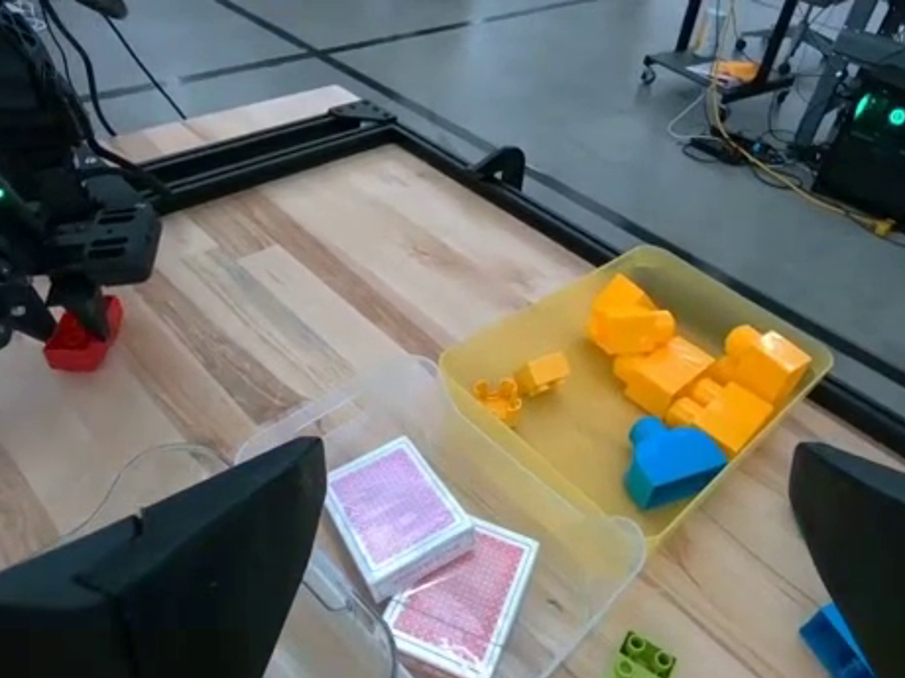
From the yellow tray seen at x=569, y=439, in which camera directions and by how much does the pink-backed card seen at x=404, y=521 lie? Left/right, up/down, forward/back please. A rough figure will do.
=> 11 cm to the left; 3 cm down; 11 cm back
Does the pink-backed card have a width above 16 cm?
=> no
